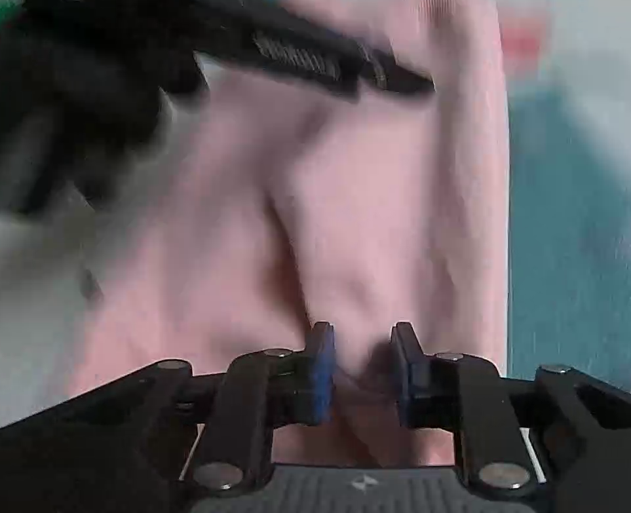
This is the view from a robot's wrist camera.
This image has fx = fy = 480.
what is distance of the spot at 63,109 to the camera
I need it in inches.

7.0 inches.

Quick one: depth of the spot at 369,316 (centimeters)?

16.5 centimeters.

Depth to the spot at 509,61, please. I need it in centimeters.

26.9 centimeters.

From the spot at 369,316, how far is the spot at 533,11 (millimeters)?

266 millimeters.

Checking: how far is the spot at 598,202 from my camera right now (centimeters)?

19.7 centimeters.

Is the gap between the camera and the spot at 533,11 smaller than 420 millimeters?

Yes.

